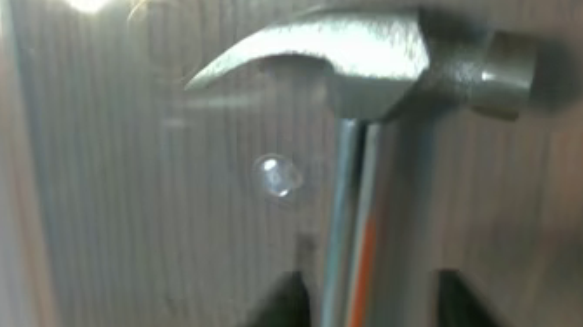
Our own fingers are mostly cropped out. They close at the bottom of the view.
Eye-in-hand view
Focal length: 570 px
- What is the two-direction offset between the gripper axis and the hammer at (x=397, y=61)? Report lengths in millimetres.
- It's 5 mm right and 34 mm up.
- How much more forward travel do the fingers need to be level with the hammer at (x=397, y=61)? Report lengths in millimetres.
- 33 mm from the fingertips.
